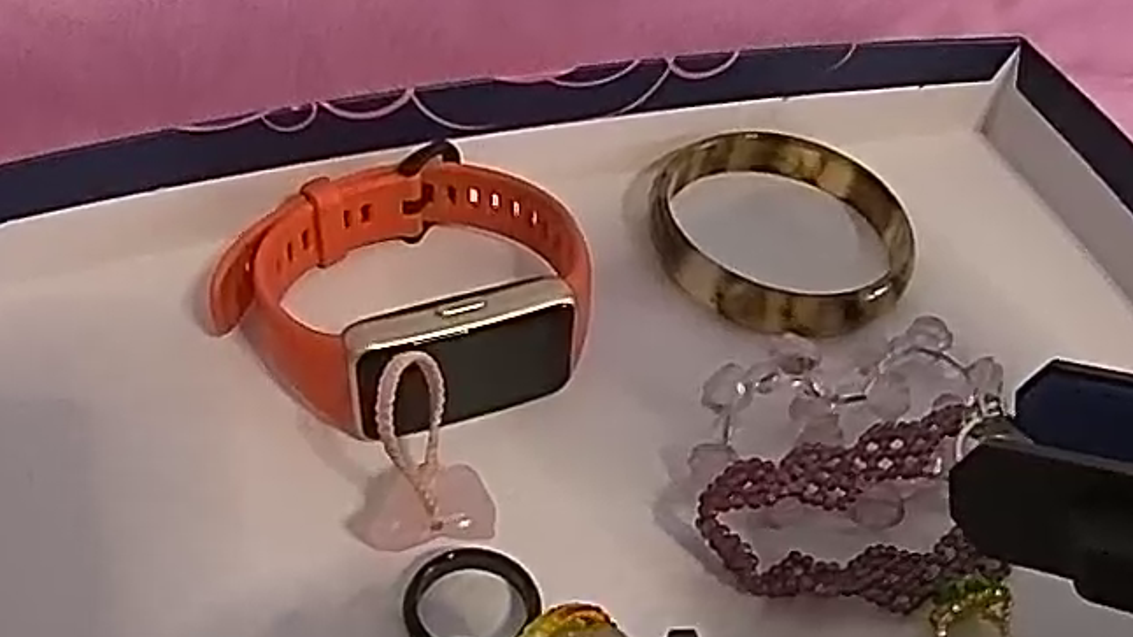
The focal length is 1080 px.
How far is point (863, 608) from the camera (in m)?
0.181
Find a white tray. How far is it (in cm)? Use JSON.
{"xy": [100, 622], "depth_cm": 16.5}
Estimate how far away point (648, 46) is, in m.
0.303
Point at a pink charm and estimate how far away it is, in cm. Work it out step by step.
Position in the image: (423, 502)
Edges: (404, 355), (426, 540)
Apparent size = √((426 − 404)² + (540 − 355)²) = 186 px
Physical size ≈ 3.2 cm
Distance = focal length × physical size / apparent size = 1080 × 3.2 / 186 = 18.6 cm
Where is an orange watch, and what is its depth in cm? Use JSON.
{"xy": [500, 344], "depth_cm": 19.0}
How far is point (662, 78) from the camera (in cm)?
23.8
